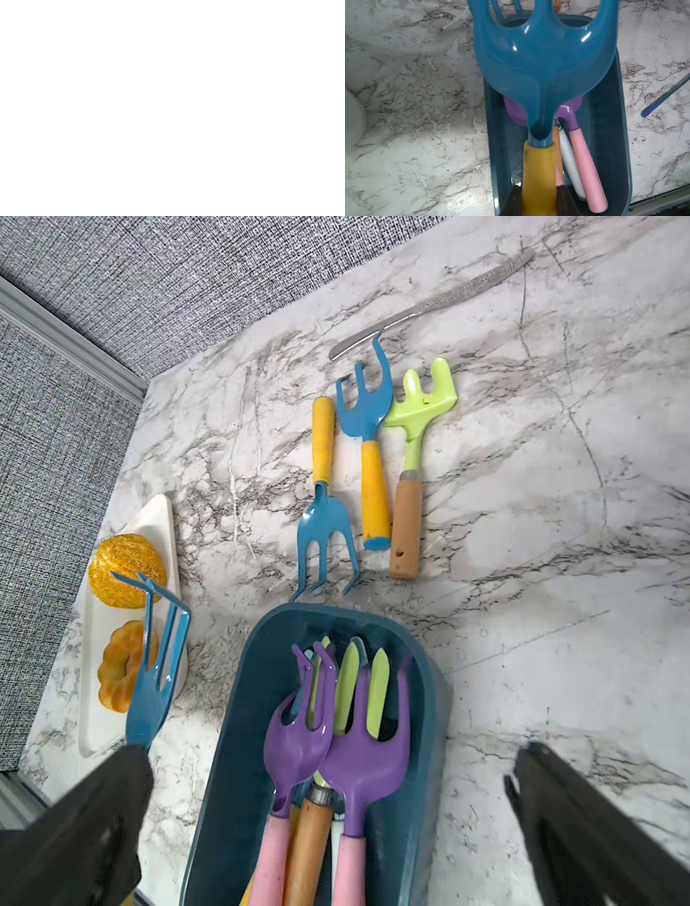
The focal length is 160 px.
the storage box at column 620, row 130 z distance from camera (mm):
178
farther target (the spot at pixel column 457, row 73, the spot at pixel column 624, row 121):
spot at pixel column 457, row 73
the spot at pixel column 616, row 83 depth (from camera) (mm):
177
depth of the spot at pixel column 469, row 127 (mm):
225
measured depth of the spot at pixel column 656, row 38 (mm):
252
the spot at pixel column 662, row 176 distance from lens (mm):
247
